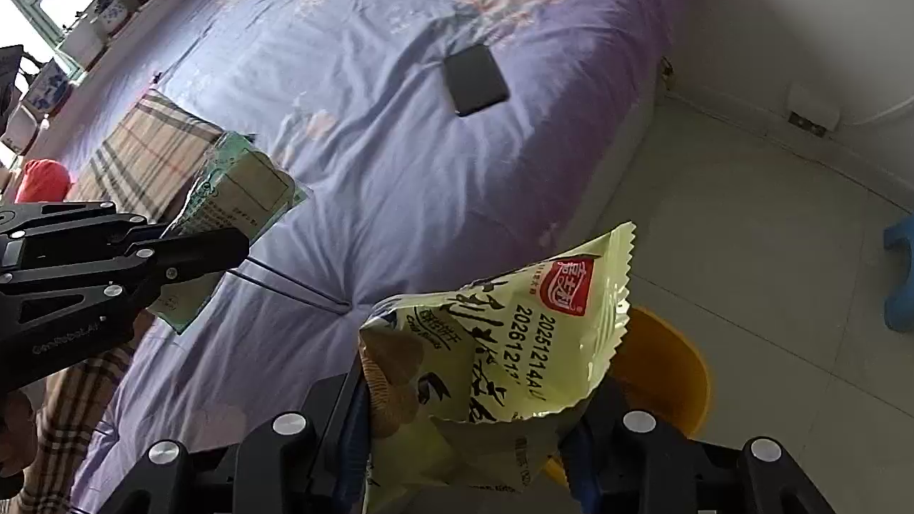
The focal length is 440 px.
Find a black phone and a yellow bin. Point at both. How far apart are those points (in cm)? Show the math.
Black phone: at (472, 76), depth ≈ 62.0 cm
Yellow bin: at (658, 370), depth ≈ 55.6 cm
Difference across the image ≈ 49.8 cm
Depth difference = 62.0 − 55.6 = 6.4 cm
Distance = √(difference across the image² + depth difference²) = √(49.8² + 6.4²) = 50.2 cm
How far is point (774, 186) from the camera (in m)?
0.885
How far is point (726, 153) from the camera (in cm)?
96.5
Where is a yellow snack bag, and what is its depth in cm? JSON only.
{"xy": [484, 373], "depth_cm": 9.4}
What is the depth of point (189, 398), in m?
0.483
